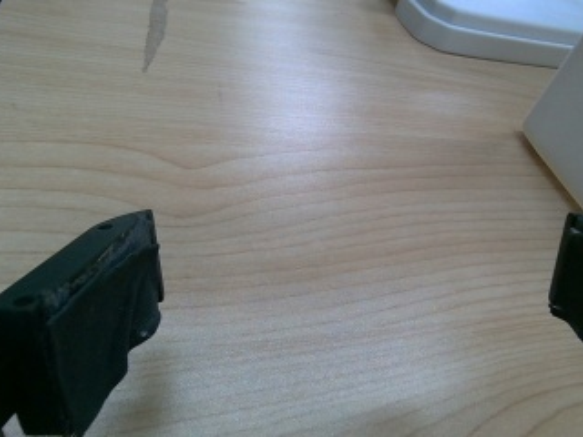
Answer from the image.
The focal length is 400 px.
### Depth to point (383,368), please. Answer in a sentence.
Point (383,368) sits 0.108 metres from the camera.

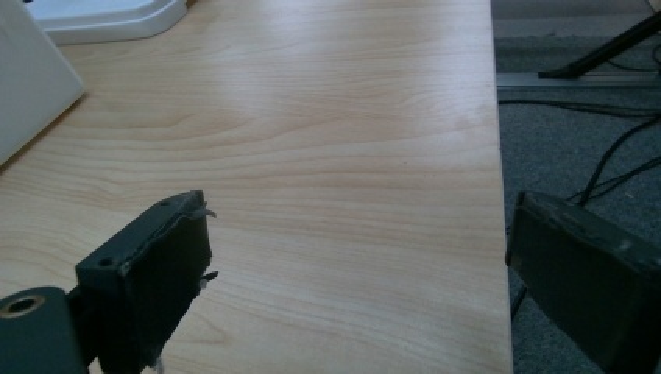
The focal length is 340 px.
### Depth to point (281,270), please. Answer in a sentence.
Point (281,270) sits 0.148 metres from the camera.

